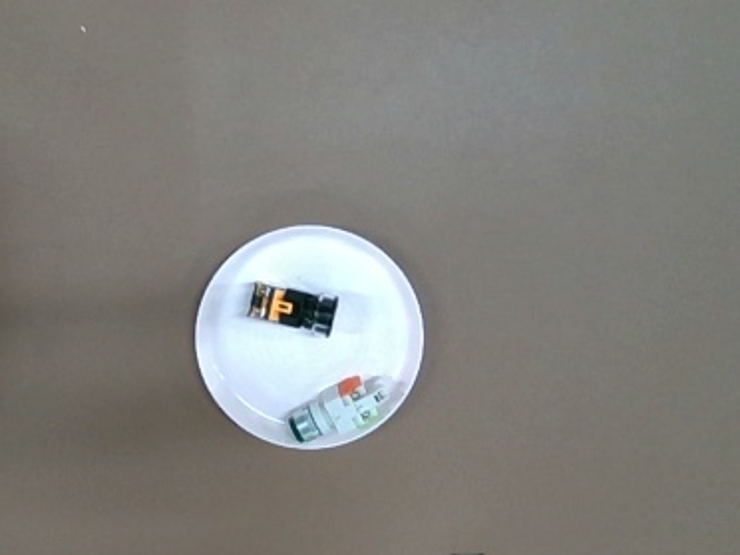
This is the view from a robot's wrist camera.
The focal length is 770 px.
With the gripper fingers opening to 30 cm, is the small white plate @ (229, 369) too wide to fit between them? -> no
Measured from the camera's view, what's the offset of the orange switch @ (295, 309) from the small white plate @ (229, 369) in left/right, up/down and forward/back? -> 5.4 cm to the right, 5.0 cm up and 3.5 cm back
